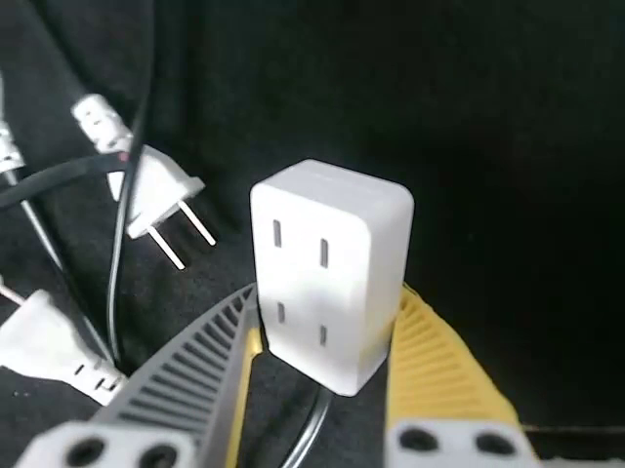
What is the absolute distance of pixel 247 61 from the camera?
0.122 metres

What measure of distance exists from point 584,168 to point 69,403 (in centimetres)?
18.3

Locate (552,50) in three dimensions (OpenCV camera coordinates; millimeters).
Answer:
(61, -44, 109)

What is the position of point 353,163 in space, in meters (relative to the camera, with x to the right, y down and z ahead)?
(0.014, -0.018, 0.124)

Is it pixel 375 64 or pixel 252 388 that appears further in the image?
pixel 252 388

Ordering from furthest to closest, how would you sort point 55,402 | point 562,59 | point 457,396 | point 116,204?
point 55,402 > point 116,204 > point 562,59 > point 457,396

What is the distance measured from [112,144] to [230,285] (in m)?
0.054

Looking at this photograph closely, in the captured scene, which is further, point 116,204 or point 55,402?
point 55,402

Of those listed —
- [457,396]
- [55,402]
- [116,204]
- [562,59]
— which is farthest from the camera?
[55,402]

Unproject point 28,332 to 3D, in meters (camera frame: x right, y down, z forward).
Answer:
(-0.089, 0.034, 0.145)

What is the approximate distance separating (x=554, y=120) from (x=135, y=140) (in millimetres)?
110

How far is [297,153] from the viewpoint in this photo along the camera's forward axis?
0.126 m

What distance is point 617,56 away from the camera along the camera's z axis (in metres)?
0.106

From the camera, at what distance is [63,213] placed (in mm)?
143

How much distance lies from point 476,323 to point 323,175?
66mm

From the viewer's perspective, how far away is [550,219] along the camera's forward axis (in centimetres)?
11.8

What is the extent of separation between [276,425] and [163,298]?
0.057 m

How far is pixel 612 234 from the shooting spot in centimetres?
11.7

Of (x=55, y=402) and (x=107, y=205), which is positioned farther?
(x=55, y=402)

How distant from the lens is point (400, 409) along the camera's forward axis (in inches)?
3.22

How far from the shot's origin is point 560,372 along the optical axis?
0.421 ft

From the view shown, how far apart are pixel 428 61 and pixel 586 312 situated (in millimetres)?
81

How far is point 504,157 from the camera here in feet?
0.382
